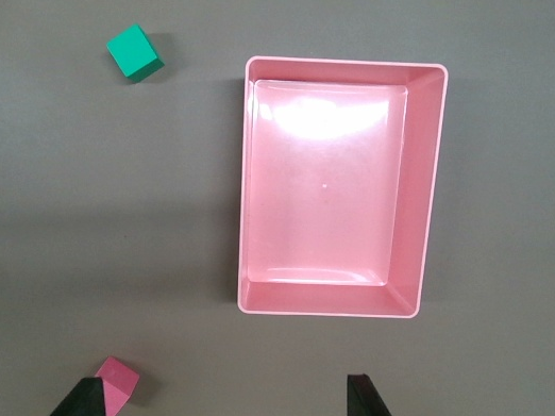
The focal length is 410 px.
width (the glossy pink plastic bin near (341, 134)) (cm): 25.3
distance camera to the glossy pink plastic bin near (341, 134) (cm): 58.8
